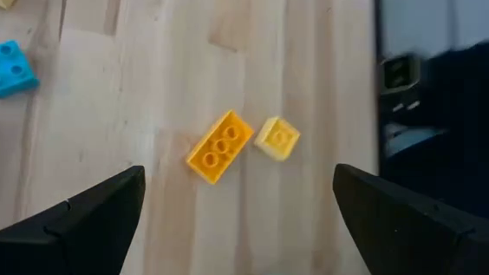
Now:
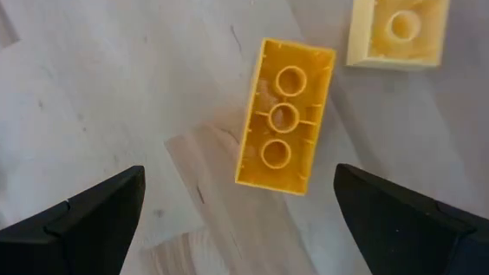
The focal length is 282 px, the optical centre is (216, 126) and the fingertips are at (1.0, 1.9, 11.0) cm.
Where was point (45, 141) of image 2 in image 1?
[92, 89]
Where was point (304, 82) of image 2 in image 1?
[236, 136]
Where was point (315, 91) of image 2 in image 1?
[238, 143]
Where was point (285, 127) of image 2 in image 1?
[220, 150]
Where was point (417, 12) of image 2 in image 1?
[287, 136]
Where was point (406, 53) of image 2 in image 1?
[277, 148]
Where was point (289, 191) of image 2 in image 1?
[207, 179]
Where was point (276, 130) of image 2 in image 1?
[216, 149]
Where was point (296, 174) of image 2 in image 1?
[214, 173]
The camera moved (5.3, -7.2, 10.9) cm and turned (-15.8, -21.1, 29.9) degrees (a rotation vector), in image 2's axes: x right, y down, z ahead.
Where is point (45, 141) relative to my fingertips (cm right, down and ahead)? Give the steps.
Match in image 1: (92, 89)
Lens distortion: small
Without the rotation = (92, 89) rotated by (15.8, 21.1, -29.9) degrees = (175, 55)
Parallax in x = 175 - 45 = 130 px
Pixels from centre = 175 - 216 = -41 px
Depth = (focal length · move right - pixels from centre · move ahead) / parallax = (282 · 5.3 - (-41) · 10.9) / 130 = (1494.6 - (-446.9)) / 130 = 1941.5 / 130 = 14.9 cm
Right of the camera = (x - centre x) · depth / focal length = (45 - 216) · 14.9 / 282 = -9.0 cm
Down from the camera = (y - centre y) · depth / focal length = (141 - 126) · 14.9 / 282 = 0.8 cm
From the fingertips = (right, down, depth) - fingertips = (-9.0, 0.8, 14.9) - (1.0, 1.9, 11.0) = (-10.0, -1.1, 3.9) cm
Between the fingers? no
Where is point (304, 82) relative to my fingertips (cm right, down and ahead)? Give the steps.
Match in image 1: (236, 136)
Lens distortion: small
Without the rotation = (236, 136) rotated by (15.8, 21.1, -29.9) degrees = (327, 14)
Parallax in y = 14 - 82 = -68 px
Pixels from centre = 14 - 126 = -112 px
Depth = (focal length · move down - pixels from centre · move ahead) / parallax = (282 · (-7.2) - (-112) · 10.9) / (-68) = (-2030.4 - (-1220.8)) / (-68) = -809.6 / (-68) = 11.9 cm
Right of the camera = (x - centre x) · depth / focal length = (304 - 216) · 11.9 / 282 = 3.7 cm
Down from the camera = (y - centre y) · depth / focal length = (82 - 126) · 11.9 / 282 = -1.9 cm
From the fingertips = (right, down, depth) - fingertips = (3.7, -1.9, 11.9) - (1.0, 1.9, 11.0) = (2.7, -3.8, 0.9) cm
Between the fingers? no
